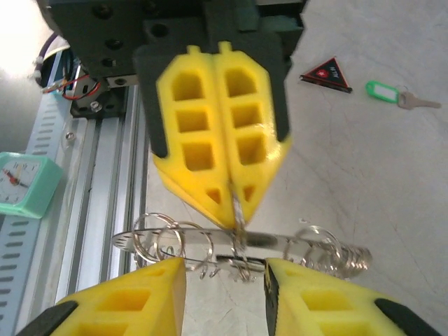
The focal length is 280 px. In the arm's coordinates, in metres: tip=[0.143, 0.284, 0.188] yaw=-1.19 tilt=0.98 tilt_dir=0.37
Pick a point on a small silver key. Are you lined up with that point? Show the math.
Small silver key: pixel (408, 101)
Spot straight below the gripper: (221, 305)
Error right in the image ~ 0.242 m
Error up in the image ~ 0.234 m
Image right, in the arm's axes = (cos(yaw), sin(yaw)) = (cos(-1.19), sin(-1.19)) = (0.372, -0.928)
Image up, in the arm's axes = (-sin(yaw), cos(yaw)) = (0.928, 0.372)
Move = error right * image right + error up * image up = 0.242 * (0.372, -0.928) + 0.234 * (0.928, 0.372) = (0.307, -0.138) m
New position = tip + move = (0.143, 0.284) + (0.307, -0.138) = (0.450, 0.146) m
Distance to move = sqrt(0.307**2 + (-0.138)**2) = 0.337 m
Lined up (within 0.02 m)? 0.337 >= 0.02, so no
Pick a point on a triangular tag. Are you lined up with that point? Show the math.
Triangular tag: pixel (327, 75)
Spot straight below the gripper: (221, 305)
Error right in the image ~ 0.144 m
Error up in the image ~ 0.277 m
Image right, in the arm's axes = (cos(yaw), sin(yaw)) = (cos(-1.19), sin(-1.19)) = (0.372, -0.928)
Image up, in the arm's axes = (-sin(yaw), cos(yaw)) = (0.928, 0.372)
Move = error right * image right + error up * image up = 0.144 * (0.372, -0.928) + 0.277 * (0.928, 0.372) = (0.311, -0.031) m
New position = tip + move = (0.143, 0.284) + (0.311, -0.031) = (0.454, 0.253) m
Distance to move = sqrt(0.311**2 + (-0.031)**2) = 0.313 m
Lined up (within 0.02 m)? 0.313 >= 0.02, so no
